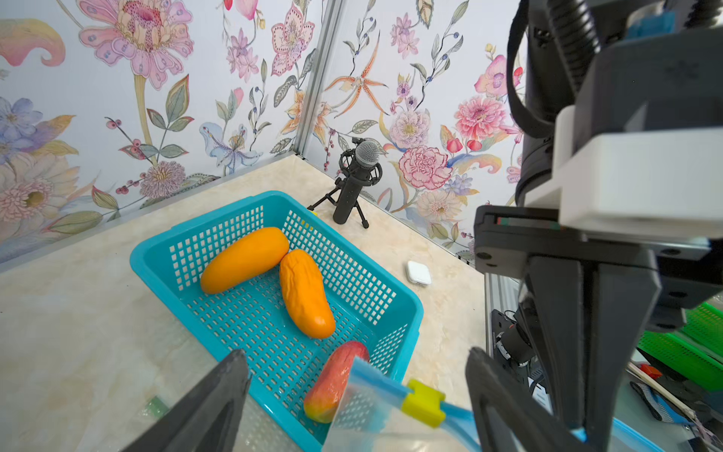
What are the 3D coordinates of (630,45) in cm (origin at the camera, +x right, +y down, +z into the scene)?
(6.8, -4.1, 6.3)

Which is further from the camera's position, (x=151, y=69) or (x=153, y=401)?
(x=151, y=69)

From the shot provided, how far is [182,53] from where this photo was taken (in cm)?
42.6

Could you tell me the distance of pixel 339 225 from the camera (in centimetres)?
66.8

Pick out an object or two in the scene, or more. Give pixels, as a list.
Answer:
- yellow slider (424,403)

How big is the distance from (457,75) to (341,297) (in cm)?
60.1

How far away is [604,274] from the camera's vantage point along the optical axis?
10.9cm

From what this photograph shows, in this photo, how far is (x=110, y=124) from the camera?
0.382 meters

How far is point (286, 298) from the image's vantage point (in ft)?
1.344

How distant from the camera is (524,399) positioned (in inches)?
2.72

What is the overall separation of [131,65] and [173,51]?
0.068 metres

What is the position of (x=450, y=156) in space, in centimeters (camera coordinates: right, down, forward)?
(27.5, -17.5, 75.1)

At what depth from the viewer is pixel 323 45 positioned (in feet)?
2.443

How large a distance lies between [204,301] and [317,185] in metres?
0.446

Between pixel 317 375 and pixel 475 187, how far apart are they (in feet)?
2.097

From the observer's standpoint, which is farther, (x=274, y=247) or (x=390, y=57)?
(x=390, y=57)

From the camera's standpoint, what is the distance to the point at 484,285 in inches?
28.33

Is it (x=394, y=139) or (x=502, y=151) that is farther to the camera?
(x=394, y=139)
